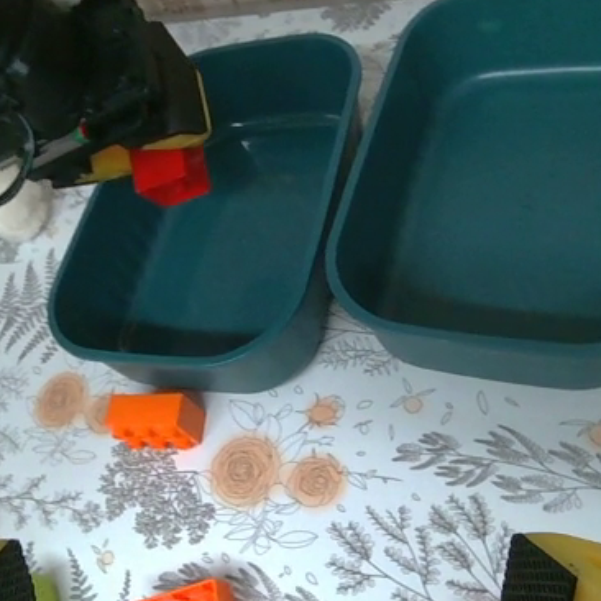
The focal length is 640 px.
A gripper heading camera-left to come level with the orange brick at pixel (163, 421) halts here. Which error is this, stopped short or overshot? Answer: Stopped short.
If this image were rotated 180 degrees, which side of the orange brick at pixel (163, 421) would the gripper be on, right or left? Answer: Left.
